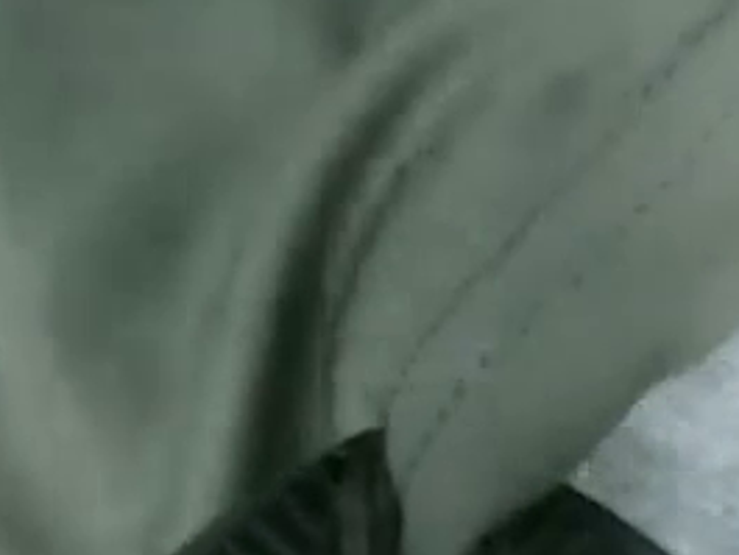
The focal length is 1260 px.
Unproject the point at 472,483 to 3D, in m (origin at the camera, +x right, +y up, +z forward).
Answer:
(0.010, -0.021, 0.128)

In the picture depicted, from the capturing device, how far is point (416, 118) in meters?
0.131

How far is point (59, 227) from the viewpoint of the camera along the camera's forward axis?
0.468 ft

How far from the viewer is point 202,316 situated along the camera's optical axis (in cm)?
14.1

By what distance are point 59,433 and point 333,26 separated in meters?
0.057

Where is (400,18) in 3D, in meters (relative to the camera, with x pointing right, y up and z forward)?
(0.003, 0.027, 0.129)

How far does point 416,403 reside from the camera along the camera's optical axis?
13.1 cm

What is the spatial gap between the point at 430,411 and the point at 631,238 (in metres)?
0.027

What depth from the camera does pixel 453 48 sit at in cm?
12.9

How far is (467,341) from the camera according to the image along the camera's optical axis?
0.428ft

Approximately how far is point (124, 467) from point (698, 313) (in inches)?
2.66

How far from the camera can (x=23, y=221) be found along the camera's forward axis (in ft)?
0.471

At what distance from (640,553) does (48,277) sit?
0.240 feet

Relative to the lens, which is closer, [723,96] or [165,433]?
[723,96]

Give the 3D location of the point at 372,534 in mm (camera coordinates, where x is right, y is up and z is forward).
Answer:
(0, -25, 124)

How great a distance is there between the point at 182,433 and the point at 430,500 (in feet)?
0.107

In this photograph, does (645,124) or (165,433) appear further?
(165,433)

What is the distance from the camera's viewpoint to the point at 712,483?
0.453 ft

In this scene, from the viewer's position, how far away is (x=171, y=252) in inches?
5.54
